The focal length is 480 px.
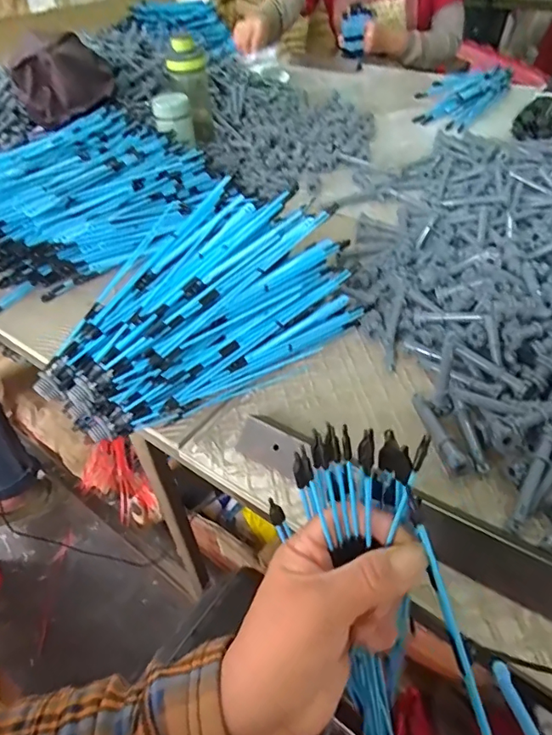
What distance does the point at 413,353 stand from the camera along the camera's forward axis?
1.722 ft

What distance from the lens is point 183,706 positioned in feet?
0.762

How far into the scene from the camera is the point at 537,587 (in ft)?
1.115

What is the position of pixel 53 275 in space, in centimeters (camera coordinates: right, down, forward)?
(-29.5, -12.2, 63.8)

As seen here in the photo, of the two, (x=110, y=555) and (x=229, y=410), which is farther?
(x=110, y=555)

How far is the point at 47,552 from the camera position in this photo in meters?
1.167

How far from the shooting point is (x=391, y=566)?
0.233m

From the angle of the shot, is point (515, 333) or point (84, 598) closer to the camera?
point (515, 333)

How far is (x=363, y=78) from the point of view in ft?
4.086

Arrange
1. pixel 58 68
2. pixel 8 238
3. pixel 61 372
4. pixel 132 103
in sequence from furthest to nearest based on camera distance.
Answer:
pixel 132 103 > pixel 58 68 > pixel 8 238 > pixel 61 372

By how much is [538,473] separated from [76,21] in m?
1.601

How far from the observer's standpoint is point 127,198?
2.252ft

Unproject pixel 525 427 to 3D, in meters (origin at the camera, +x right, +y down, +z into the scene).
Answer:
(0.210, 0.050, 0.407)

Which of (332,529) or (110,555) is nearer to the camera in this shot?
(332,529)

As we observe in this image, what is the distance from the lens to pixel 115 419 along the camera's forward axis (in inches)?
17.06

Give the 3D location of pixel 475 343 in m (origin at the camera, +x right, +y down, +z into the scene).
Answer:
(0.203, -0.025, 0.490)

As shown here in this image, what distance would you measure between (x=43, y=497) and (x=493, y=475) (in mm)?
1113

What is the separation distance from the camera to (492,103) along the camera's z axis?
109.6cm

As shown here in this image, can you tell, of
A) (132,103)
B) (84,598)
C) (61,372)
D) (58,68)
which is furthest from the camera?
(84,598)

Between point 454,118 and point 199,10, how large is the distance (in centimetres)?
94.5

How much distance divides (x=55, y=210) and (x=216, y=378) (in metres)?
0.366

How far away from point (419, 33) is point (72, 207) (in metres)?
1.213

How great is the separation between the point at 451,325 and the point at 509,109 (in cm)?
84.5
